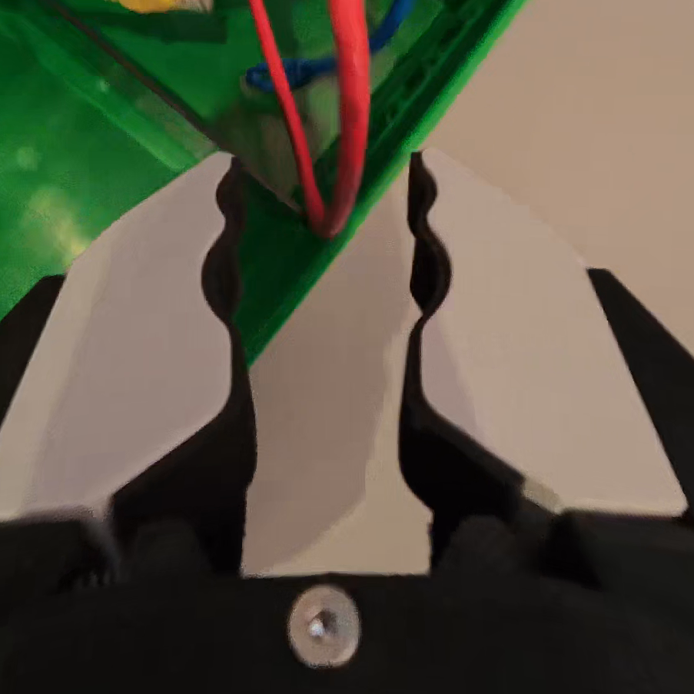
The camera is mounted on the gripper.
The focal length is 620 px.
The camera is separated from the spot at pixel (687, 383) by 81 millimetres.
The range from the camera to the spot at pixel (470, 122) is 280 millimetres.
The spot at pixel (142, 439) lies at roughly 74 millimetres from the camera.
The direct distance between the spot at pixel (595, 392) and the spot at pixel (142, 439) works out to 53 millimetres.
Between the spot at pixel (651, 486) and the spot at pixel (118, 240), the nearer to the camera turns out to be the spot at pixel (651, 486).
